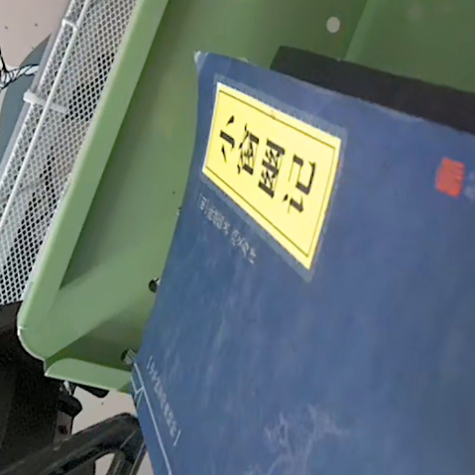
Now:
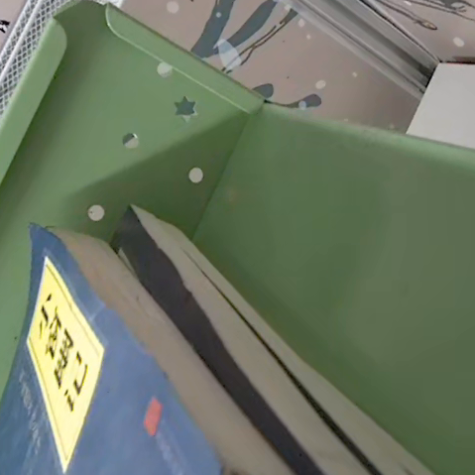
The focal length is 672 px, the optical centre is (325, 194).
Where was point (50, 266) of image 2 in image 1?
[226, 90]
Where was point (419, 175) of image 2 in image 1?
out of view
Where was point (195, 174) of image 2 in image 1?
[333, 23]
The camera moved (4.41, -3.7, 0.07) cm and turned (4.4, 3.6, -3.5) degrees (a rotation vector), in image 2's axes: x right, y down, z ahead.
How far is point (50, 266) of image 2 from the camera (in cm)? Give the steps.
In image 1: (226, 90)
Lens distortion: small, but non-square pixels can throw off triangulation
Estimated depth ≈ 22.1 cm
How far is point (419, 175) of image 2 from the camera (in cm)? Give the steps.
In image 1: out of view, so can't triangulate
Estimated depth ≈ 16.9 cm
